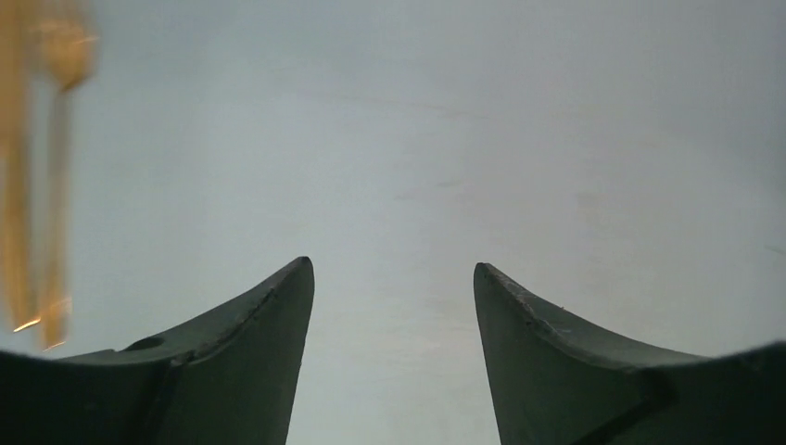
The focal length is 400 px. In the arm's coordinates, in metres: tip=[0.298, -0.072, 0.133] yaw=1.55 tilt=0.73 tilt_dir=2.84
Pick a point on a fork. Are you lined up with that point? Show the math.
Fork: pixel (67, 36)
Going straight down, the gripper lands at: (348, 216)
Offset right in the image ≈ -0.148 m
Offset up in the image ≈ 0.106 m
Image right, in the arm's axes = (cos(yaw), sin(yaw)) = (cos(1.55), sin(1.55)) = (0.021, 1.000)
Image up, in the arm's axes = (-sin(yaw), cos(yaw)) = (-1.000, 0.021)
Move = offset right × image right + offset up × image up = -0.148 × (0.021, 1.000) + 0.106 × (-1.000, 0.021) = (-0.109, -0.146) m
Goal = tip + move = (0.298, -0.072) + (-0.109, -0.146) = (0.189, -0.218) m
Distance to move = √((-0.109)² + (-0.146)²) = 0.182 m
Lined up (within 0.02 m)? 0.182 ≥ 0.02, so no
